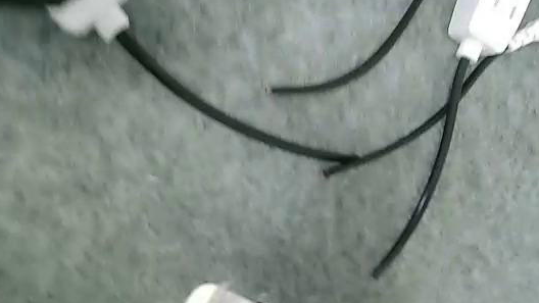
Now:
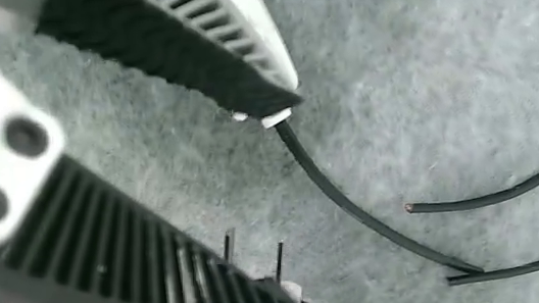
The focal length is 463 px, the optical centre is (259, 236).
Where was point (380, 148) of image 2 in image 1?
[224, 45]
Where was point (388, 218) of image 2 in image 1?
[251, 117]
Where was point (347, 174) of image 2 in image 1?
[198, 76]
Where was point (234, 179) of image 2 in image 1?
[78, 95]
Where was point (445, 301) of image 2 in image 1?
[326, 194]
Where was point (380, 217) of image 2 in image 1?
[243, 117]
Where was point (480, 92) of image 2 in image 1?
out of view
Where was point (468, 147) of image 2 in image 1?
[307, 34]
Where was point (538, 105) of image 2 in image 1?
out of view
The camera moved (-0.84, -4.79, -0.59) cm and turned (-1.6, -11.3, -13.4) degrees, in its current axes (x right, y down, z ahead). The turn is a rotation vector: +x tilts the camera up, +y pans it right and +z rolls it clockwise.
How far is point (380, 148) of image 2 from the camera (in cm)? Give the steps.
Match in image 1: (224, 45)
Lens distortion: small
With the camera's turn undone = (224, 45) rotated by (1.6, 11.3, 13.4) degrees = (363, 35)
Disparity in y = 35 - 148 = -113 px
Pixels from centre = 35 - 236 = -201 px
Depth = (focal length * move down - pixels from centre * move ahead) / disparity = (463 * (-4.79) - (-201) * (-0.59)) / (-113) = (-2217.77 - 118.59) / (-113) = -2336.36 / (-113) = 20.7 cm
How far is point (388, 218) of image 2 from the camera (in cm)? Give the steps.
Match in image 1: (251, 117)
Lens distortion: small
With the camera's turn undone = (251, 117) rotated by (1.6, 11.3, 13.4) degrees = (373, 113)
Disparity in y = 113 - 218 = -105 px
Pixels from centre = 113 - 236 = -123 px
Depth = (focal length * move down - pixels from centre * move ahead) / disparity = (463 * (-4.79) - (-123) * (-0.59)) / (-105) = (-2217.77 - 72.57) / (-105) = -2290.34 / (-105) = 21.8 cm
